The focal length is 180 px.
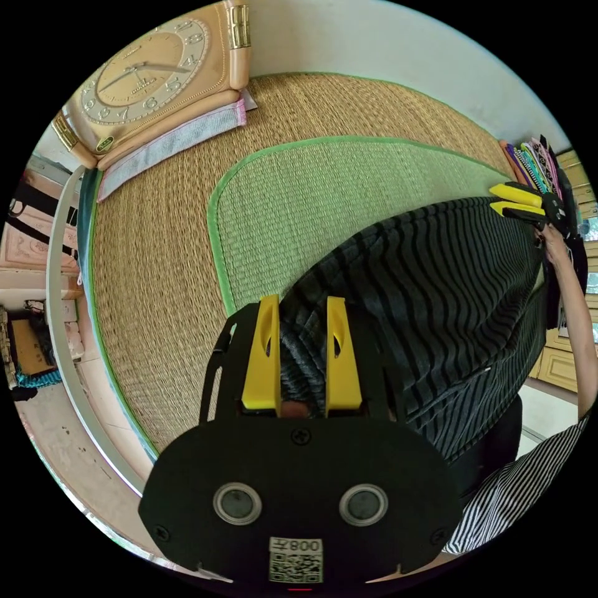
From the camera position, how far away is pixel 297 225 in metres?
0.177

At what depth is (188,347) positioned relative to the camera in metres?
0.174

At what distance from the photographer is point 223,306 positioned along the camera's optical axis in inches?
6.91

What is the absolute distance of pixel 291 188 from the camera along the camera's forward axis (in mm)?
174

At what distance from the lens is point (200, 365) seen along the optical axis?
6.91 inches

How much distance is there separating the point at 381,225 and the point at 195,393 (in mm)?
297

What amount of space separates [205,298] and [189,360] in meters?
0.078

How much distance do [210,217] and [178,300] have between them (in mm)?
101

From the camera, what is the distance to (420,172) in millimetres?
183

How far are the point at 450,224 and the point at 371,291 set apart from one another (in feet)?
0.553

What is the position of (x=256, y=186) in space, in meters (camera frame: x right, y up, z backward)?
(-0.053, 0.135, -0.170)

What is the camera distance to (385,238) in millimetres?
172

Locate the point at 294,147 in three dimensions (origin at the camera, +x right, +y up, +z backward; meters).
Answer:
(-0.010, 0.199, -0.169)

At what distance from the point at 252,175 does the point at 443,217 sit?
25.4 cm

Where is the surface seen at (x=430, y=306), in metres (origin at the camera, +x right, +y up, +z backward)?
(0.144, -0.002, -0.166)

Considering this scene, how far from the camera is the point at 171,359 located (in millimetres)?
172

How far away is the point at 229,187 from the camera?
168mm

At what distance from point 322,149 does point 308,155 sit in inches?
0.89
